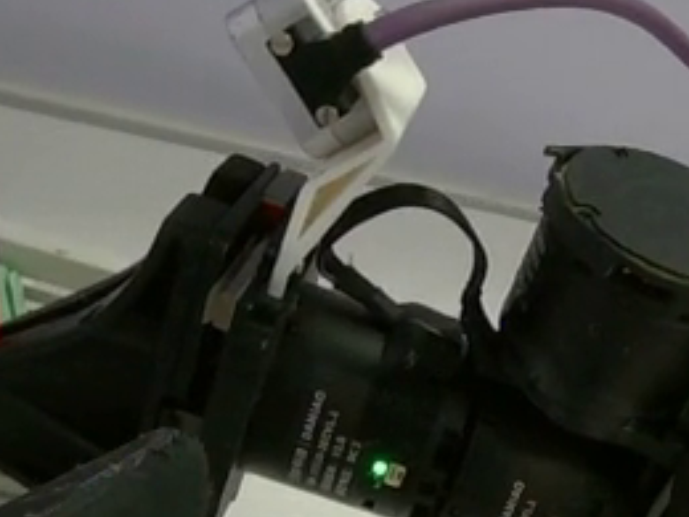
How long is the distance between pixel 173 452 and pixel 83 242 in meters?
0.537

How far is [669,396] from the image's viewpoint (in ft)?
0.804

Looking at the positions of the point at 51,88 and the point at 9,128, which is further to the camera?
the point at 51,88

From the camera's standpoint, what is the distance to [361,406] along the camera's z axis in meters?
0.275

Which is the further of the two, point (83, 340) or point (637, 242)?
point (83, 340)

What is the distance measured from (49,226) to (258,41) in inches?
17.58

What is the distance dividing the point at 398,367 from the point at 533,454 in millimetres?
43

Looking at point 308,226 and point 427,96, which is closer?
point 308,226

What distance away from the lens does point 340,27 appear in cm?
24.8

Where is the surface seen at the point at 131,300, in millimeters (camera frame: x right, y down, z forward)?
(-53, 11, 278)

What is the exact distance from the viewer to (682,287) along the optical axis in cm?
22.4

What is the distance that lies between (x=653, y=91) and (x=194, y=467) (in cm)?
76.4

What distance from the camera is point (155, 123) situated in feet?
2.710

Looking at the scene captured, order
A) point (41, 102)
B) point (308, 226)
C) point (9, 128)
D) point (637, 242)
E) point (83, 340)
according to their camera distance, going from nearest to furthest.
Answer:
point (637, 242), point (308, 226), point (83, 340), point (9, 128), point (41, 102)

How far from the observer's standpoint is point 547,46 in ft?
2.663

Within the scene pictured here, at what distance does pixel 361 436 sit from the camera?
276 millimetres

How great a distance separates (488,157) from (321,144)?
635 mm

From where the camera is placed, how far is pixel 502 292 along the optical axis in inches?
30.41

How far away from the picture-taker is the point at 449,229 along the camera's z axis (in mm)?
804

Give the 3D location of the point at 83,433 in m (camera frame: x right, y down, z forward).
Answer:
(-0.071, 0.049, 0.304)

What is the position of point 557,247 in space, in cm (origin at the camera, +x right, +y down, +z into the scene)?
(5.0, -0.3, 24.0)

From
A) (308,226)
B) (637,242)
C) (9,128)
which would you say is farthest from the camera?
(9,128)

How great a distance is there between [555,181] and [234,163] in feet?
0.304
